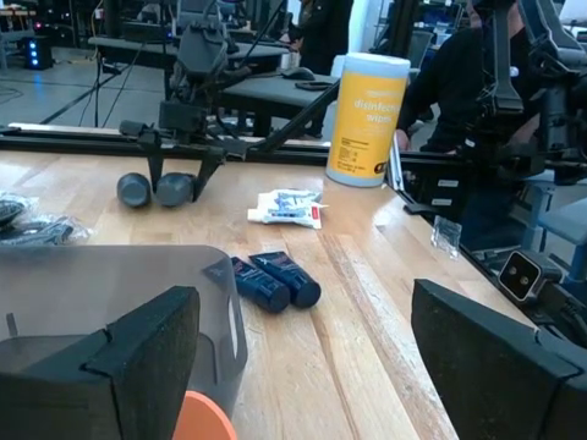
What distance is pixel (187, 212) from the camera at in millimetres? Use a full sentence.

Pixel (187, 212) lies at roughly 535 mm from the camera.

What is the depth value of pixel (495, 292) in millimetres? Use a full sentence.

The camera is separated from pixel (495, 292) by 455 mm.

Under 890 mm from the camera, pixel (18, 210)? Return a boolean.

true

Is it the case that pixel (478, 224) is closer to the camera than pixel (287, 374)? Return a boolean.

false

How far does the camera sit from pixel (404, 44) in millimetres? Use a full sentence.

From where the picture was taken, pixel (404, 44) is about 709 mm away.

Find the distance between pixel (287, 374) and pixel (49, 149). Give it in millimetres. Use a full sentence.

A string stretched from pixel (287, 374) to pixel (49, 149) would measure 608 mm.

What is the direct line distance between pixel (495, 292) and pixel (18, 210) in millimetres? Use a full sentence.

Measured point to point, pixel (495, 292) and pixel (18, 210) are 546 mm apart.

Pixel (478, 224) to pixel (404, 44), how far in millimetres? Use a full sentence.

From pixel (478, 224) to pixel (404, 44) it is 808 mm.

